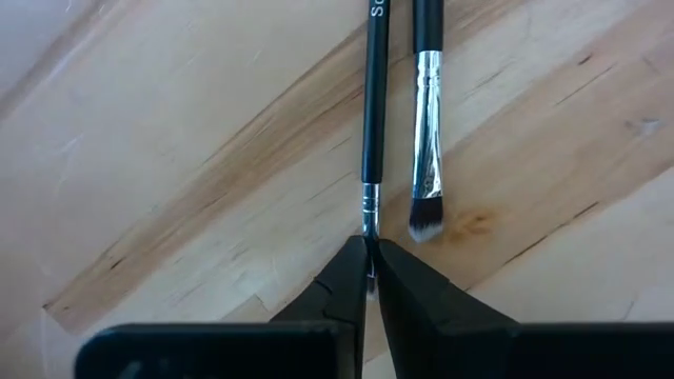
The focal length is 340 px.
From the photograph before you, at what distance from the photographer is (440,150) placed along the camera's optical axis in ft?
0.289

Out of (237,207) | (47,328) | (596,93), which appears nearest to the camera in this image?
(596,93)

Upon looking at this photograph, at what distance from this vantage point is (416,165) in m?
0.089

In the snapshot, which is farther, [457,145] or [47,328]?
[47,328]

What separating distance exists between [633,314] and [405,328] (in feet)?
0.225

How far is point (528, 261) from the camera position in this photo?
93mm

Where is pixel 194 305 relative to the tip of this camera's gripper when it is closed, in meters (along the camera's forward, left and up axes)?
(0.003, 0.058, -0.018)

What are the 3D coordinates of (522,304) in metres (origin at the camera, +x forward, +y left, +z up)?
(0.096, -0.052, -0.032)

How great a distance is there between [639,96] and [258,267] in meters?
0.110

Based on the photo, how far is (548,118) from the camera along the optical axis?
8.4cm

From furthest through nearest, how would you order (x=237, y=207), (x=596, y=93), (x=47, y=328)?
(x=47, y=328)
(x=237, y=207)
(x=596, y=93)

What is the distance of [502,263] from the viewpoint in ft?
0.309

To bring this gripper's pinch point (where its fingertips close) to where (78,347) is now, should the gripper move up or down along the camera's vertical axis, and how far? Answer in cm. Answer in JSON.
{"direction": "down", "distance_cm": 3.8}

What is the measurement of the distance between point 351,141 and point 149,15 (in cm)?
6.5

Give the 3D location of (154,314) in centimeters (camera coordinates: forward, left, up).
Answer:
(11.5, 6.3, -4.1)

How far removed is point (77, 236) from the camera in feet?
0.369

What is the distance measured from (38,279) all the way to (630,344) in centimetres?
16.1

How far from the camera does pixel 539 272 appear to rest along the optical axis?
9.3 centimetres

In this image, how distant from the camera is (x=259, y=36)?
0.089m

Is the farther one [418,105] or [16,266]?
[16,266]

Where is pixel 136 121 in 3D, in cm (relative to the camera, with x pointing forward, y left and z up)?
(10.0, 6.0, 2.1)

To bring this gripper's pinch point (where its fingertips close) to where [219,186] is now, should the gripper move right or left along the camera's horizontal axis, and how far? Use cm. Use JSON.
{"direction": "left", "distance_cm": 4.6}

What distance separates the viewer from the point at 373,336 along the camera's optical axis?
0.344 ft

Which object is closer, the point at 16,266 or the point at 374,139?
the point at 374,139

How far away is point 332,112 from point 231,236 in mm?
49

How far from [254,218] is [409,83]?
2.27 inches

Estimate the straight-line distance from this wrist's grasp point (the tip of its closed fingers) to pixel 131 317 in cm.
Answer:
8.6
